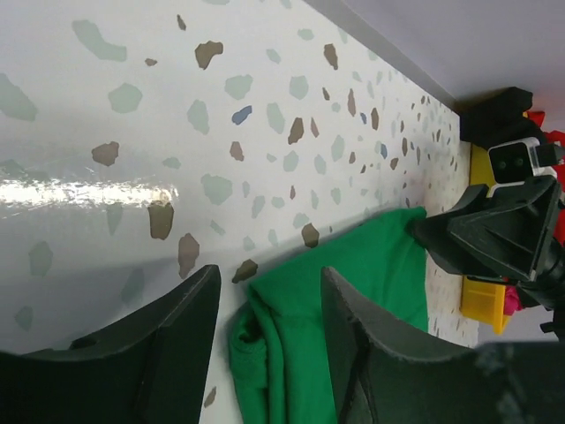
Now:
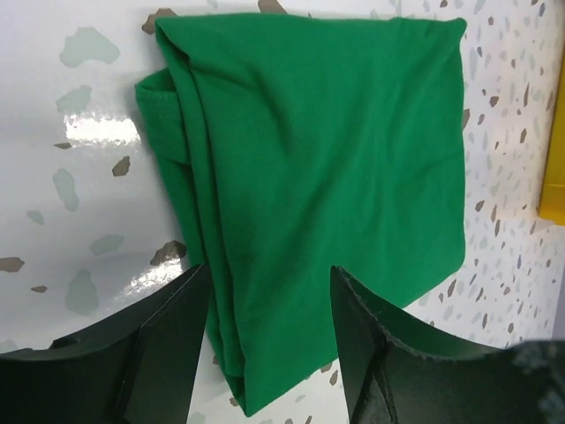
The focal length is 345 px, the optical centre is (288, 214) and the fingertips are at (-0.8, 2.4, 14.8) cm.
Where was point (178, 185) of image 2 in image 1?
[255, 404]
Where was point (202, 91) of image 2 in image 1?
[282, 332]
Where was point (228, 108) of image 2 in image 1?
[297, 338]
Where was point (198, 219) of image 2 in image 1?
out of view
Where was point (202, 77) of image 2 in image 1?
[280, 319]
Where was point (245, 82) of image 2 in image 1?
[309, 316]
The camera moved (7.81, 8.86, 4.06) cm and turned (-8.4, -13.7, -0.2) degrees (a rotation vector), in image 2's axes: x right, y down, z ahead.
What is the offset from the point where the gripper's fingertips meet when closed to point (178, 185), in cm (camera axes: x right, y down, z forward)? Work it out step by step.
Same point in image 1: (255, 404)
Lens distortion: small
Corrected for the turn = (255, 404) rotated by (8.4, 13.7, 0.2) degrees = (337, 343)
Parallax in x = 337 − 178 = 159 px
Pixels from centre = 337 − 288 = 49 px
Depth = (focal length × move right − pixels from centre × move ahead) ÷ parallax = (345 × 7.81 − 49 × 4.06) ÷ 159 = (2694.45 − 198.94) ÷ 159 = 2495.51 ÷ 159 = 15.7 cm
Right of the camera = (x − centre x) × depth ÷ focal length = (178 − 288) × 15.7 ÷ 345 = -5.0 cm
Down from the camera = (y − centre y) × depth ÷ focal length = (185 − 214) × 15.7 ÷ 345 = -1.3 cm
Offset = (right, down, depth) − fingertips = (-5.0, -1.3, 15.7) − (-0.8, 2.4, 14.8) = (-4.2, -3.7, 0.9) cm
Between the fingers? no
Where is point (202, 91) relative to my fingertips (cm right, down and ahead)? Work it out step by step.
Same point in image 1: (282, 332)
Lens distortion: small
Corrected for the turn = (282, 332) rotated by (8.4, 13.7, 0.2) degrees = (364, 280)
Parallax in y = 280 − 91 = 189 px
Pixels from centre = 280 − 214 = 66 px
Depth = (focal length × move down − pixels from centre × move ahead) ÷ parallax = (345 × 8.86 − 66 × 4.06) ÷ 189 = (3056.7 − 267.96) ÷ 189 = 2788.74 ÷ 189 = 14.8 cm
Right of the camera = (x − centre x) × depth ÷ focal length = (202 − 288) × 14.8 ÷ 345 = -3.7 cm
Down from the camera = (y − centre y) × depth ÷ focal length = (91 − 214) × 14.8 ÷ 345 = -5.3 cm
Offset = (right, down, depth) − fingertips = (-3.7, -5.3, 14.8) − (-0.8, 2.4, 14.8) = (-2.9, -7.7, 0.0) cm
Between the fingers? no
